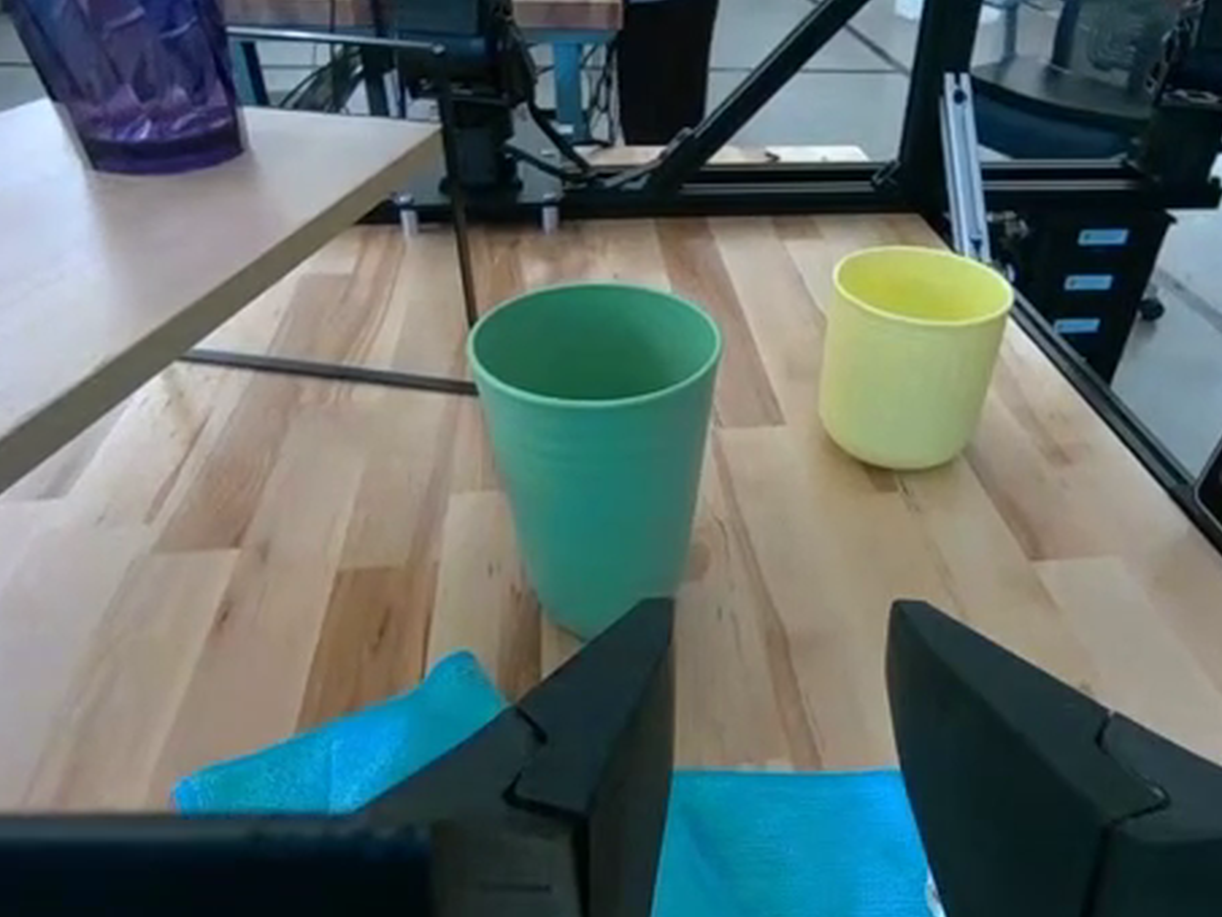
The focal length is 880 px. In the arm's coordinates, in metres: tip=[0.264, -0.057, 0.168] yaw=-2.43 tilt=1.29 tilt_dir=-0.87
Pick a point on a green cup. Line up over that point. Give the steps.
Green cup: pixel (596, 444)
Going straight down, the gripper lands: below the image
Gap right in the image ≈ -0.046 m
Gap up in the image ≈ 0.152 m
Image right, in the arm's axes = (cos(yaw), sin(yaw)) = (cos(-2.43), sin(-2.43)) = (-0.757, -0.653)
Image up, in the arm's axes = (-sin(yaw), cos(yaw)) = (0.653, -0.757)
Move = gap right * image right + gap up * image up = -0.046 * (-0.757, -0.653) + 0.152 * (0.653, -0.757) = (0.134, -0.085) m
New position = tip + move = (0.264, -0.057) + (0.134, -0.085) = (0.398, -0.142) m
Length of the move = sqrt(0.134^2 + (-0.085)^2) = 0.159 m
Lined up before the move (within 0.02 m)? 0.159 >= 0.02, so no
